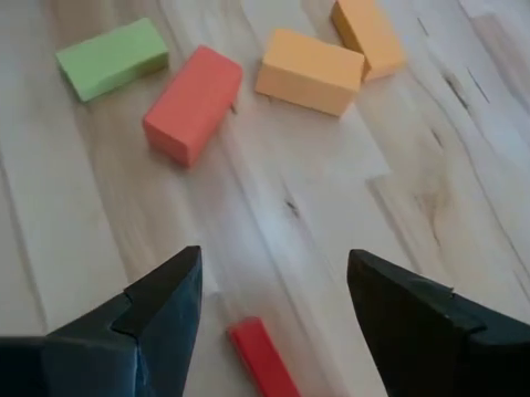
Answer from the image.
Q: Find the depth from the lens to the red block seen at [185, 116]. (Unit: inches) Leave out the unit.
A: 7.6
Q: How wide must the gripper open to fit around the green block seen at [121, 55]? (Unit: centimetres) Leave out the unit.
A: 3.2
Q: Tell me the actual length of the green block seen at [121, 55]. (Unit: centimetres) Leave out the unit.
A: 6.0
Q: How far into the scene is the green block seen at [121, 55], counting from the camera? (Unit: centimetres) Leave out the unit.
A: 21.6
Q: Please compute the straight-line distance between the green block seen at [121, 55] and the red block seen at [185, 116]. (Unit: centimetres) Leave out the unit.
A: 6.4
